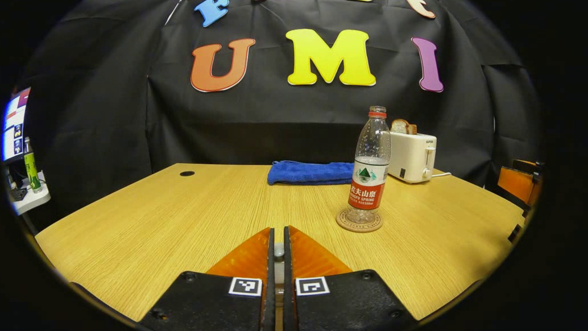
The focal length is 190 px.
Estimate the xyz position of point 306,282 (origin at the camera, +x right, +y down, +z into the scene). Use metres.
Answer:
(0.007, 0.064, 0.071)

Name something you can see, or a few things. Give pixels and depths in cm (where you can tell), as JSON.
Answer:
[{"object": "folded blue towel", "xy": [311, 172], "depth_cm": 53.4}, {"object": "clear water bottle", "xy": [371, 174]}, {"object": "round coaster", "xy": [342, 223], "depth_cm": 29.3}, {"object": "wooden table", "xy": [174, 214], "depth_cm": 28.4}]

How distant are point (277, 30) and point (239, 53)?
0.208 metres

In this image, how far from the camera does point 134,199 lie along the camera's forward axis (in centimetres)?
29.6

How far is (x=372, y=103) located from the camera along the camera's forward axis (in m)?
0.596

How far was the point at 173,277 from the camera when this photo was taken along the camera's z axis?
0.137 m

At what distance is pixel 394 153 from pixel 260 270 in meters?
0.560

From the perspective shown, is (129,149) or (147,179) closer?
(147,179)

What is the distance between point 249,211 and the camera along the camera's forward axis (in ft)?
1.117

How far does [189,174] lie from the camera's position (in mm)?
538

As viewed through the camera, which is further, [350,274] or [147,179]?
[147,179]

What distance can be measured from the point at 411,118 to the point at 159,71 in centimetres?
117.9

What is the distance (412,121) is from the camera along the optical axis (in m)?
0.601

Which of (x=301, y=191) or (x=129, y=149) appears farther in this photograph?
(x=129, y=149)

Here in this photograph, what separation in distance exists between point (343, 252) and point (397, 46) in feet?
2.779

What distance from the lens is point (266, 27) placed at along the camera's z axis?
1.910ft

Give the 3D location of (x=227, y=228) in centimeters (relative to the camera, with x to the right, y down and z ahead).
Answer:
(-10.9, 12.0, 27.1)

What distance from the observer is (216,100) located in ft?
2.125
